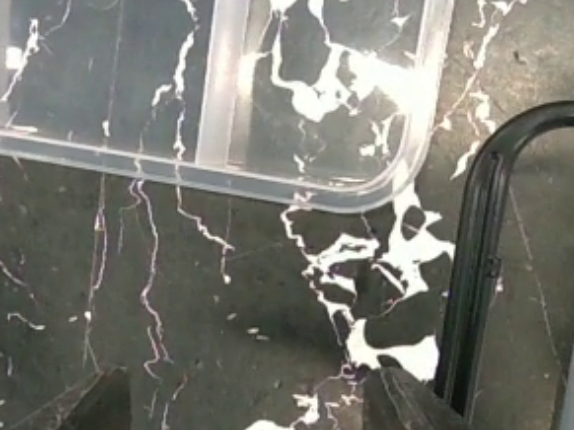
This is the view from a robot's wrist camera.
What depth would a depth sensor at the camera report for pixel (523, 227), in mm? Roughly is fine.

around 218mm

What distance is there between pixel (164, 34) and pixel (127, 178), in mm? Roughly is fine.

around 44mm

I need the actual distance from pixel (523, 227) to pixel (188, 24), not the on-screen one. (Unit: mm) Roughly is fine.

around 113mm

